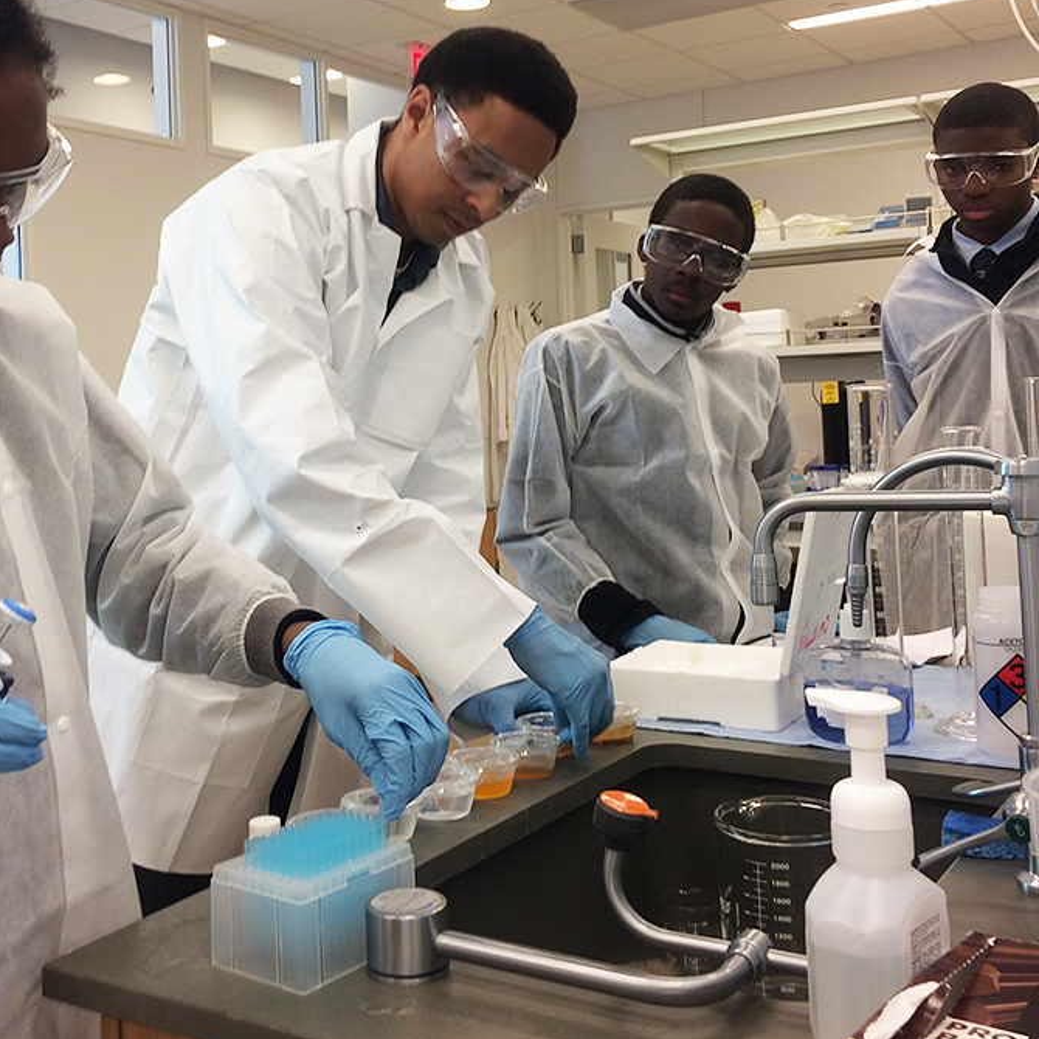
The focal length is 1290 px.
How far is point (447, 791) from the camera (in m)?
1.195
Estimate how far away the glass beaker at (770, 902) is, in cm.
121.9
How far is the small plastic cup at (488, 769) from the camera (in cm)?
126.1
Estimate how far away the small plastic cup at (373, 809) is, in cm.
113.9
